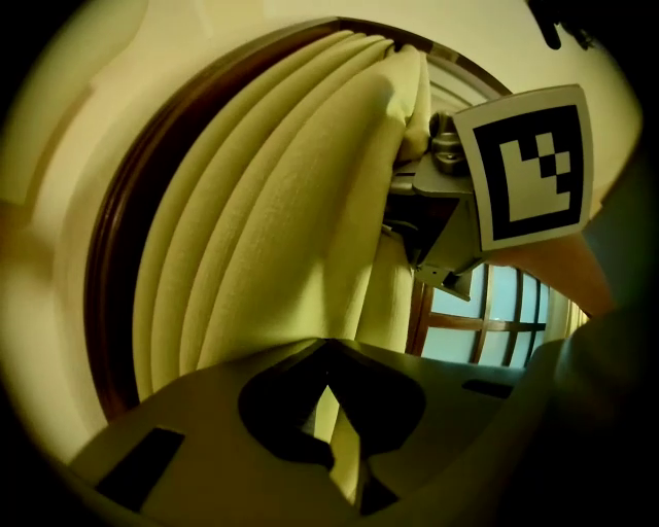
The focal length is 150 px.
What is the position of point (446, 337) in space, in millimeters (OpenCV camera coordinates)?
(362, 235, 378)

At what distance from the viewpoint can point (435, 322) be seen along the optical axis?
15.00 inches

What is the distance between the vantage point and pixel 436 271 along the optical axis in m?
0.112

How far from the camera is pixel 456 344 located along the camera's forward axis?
37.5 cm

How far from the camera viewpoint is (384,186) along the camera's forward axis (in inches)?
4.02

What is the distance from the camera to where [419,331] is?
371 millimetres

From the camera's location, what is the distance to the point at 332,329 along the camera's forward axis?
0.340 feet

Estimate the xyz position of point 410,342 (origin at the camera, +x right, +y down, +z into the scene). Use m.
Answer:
(0.224, 0.223, 0.364)

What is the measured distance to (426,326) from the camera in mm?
377

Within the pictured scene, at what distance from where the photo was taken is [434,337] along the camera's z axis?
0.378m

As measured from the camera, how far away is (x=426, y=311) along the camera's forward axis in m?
0.382
